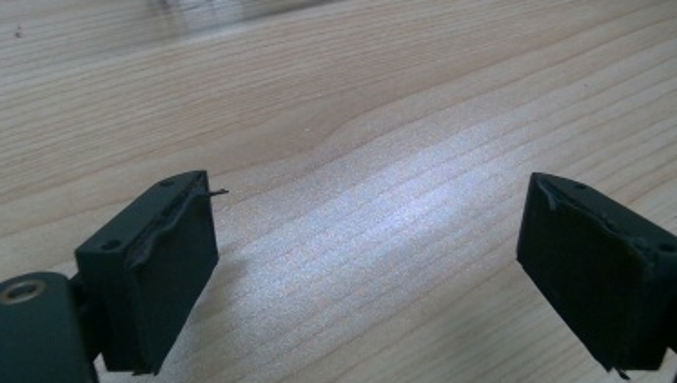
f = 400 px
<question>In this picture, how far from the camera is the spot at <434, 55>? Answer in centimetres. Number only.</question>
<answer>17</answer>
<question>From the camera, how far is the spot at <505, 117>? Answer in centimetres. Number only.</question>
<answer>15</answer>
<question>What's the distance to the spot at <447, 240> from the camera position? Answer in centimetres. Number only.</question>
<answer>13</answer>
<question>Need depth of the spot at <95, 342> from the camera. Answer in centimetres. Number only.</question>
<answer>7</answer>
